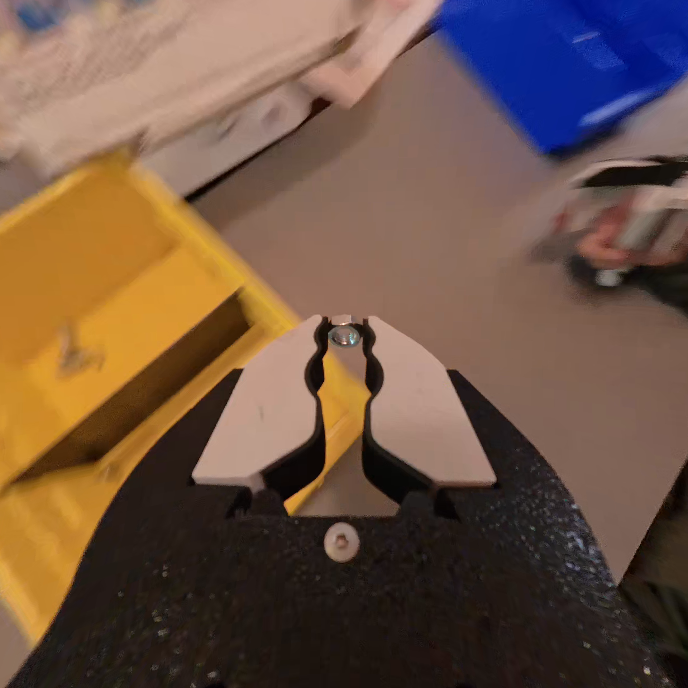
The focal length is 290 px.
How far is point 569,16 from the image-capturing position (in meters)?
0.435

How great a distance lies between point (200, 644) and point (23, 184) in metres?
0.497

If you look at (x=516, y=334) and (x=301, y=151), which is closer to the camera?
(x=516, y=334)

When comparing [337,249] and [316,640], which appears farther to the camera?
[337,249]

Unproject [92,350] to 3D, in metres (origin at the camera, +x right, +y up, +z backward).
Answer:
(-0.248, -0.007, -0.285)

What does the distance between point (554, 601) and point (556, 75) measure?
491 millimetres

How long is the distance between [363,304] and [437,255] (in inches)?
4.30

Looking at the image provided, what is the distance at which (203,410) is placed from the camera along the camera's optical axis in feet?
0.260

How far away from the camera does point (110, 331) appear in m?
0.291

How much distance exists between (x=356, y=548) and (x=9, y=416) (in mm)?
318

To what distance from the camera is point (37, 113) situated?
0.191 metres

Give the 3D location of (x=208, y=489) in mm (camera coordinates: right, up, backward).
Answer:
(-29, -31, -61)

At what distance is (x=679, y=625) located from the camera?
27.1cm

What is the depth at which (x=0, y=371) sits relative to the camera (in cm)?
25.3

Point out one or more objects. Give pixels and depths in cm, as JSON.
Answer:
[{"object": "yellow bin", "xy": [123, 297], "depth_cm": 30.1}, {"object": "blue bin", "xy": [565, 67], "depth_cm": 31.5}, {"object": "small silver nut", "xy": [344, 337], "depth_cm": 13.5}, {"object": "grey table", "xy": [428, 230], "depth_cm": 34.8}]

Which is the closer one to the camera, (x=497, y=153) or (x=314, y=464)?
(x=314, y=464)

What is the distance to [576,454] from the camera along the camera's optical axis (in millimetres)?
292

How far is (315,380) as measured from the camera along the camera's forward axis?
0.098m
